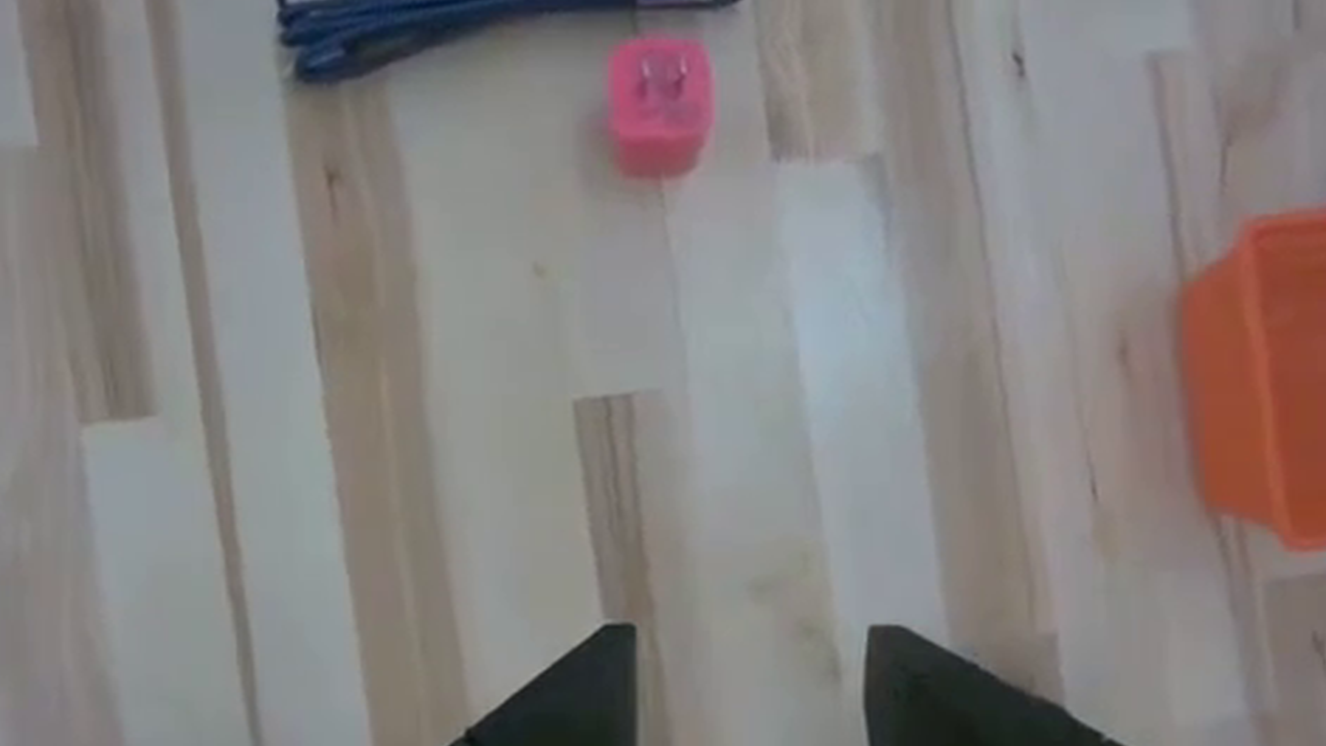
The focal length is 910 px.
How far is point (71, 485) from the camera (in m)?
0.329
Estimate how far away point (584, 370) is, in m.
0.343
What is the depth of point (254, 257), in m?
0.333
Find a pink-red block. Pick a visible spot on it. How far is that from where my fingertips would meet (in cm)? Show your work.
Where the fingertips would meet: pixel (755, 656), depth ≈ 10.9 cm
Pink-red block: pixel (663, 102), depth ≈ 30.4 cm
Ahead = object depth - fingertip depth = 30.4 - 10.9 = 19.5 cm
Right of the fingertips ≈ -1.2 cm
Down from the fingertips ≈ -15.2 cm
Distance = √(ahead² + right² + down²) = √(19.5² + (-1.2)² + (-15.2)²) = 24.8 cm
